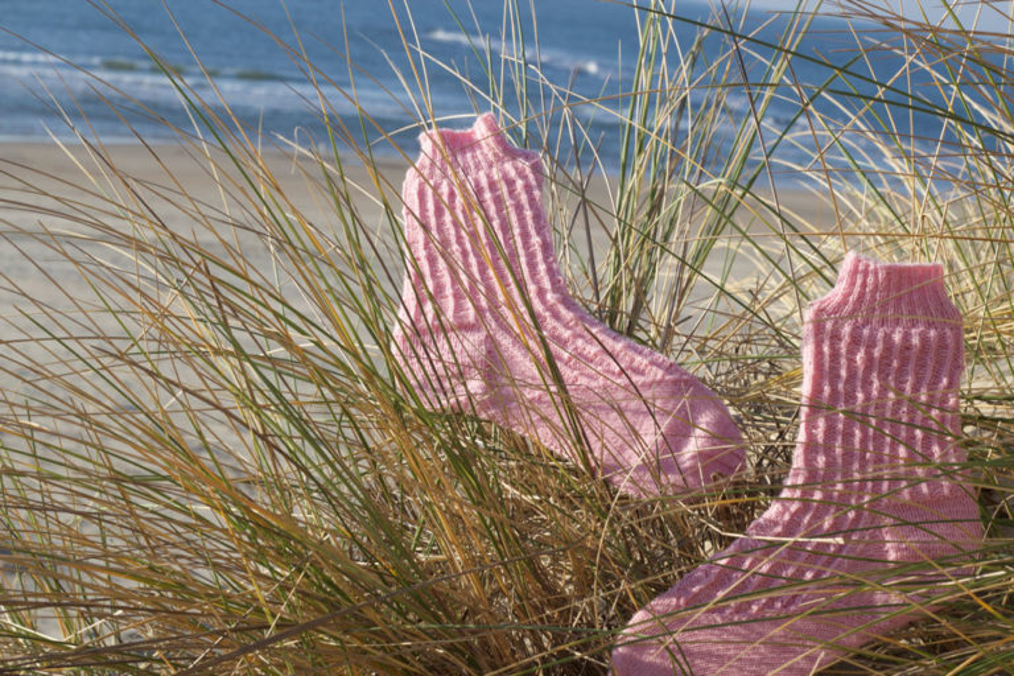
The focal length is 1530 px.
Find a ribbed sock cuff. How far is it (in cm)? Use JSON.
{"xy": [887, 293], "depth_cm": 87.7}
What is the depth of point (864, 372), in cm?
87.8
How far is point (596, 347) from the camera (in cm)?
96.9
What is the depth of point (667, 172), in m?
1.133
